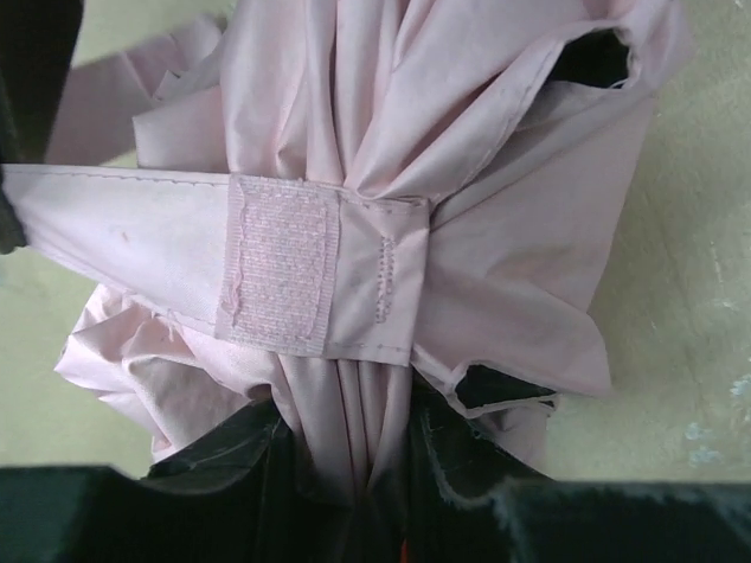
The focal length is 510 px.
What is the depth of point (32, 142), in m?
0.11
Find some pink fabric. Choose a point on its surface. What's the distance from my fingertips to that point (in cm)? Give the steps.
Where the fingertips would meet: at (363, 365), depth ≈ 14.8 cm
Pink fabric: at (384, 248), depth ≈ 9.1 cm
Forward = object depth - fingertip depth = 9.1 - 14.8 = -5.7 cm
Right of the fingertips ≈ 0.6 cm
Down from the fingertips ≈ -3.0 cm
Distance = sqrt(forward^2 + right^2 + down^2) = sqrt((-5.7)^2 + 0.6^2 + (-3.0)^2) = 6.5 cm
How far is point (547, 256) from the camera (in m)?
0.10
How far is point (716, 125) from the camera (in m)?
0.13
